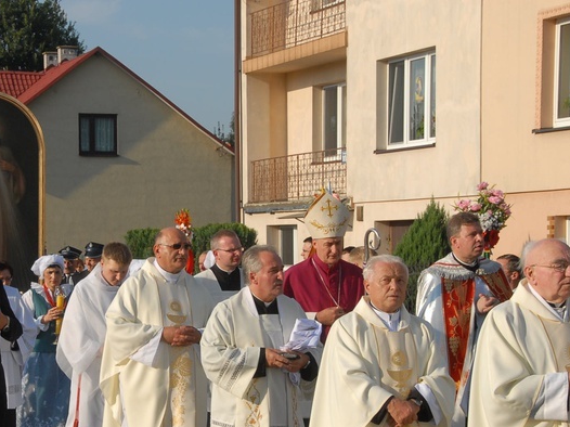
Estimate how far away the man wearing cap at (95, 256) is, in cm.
1157.0
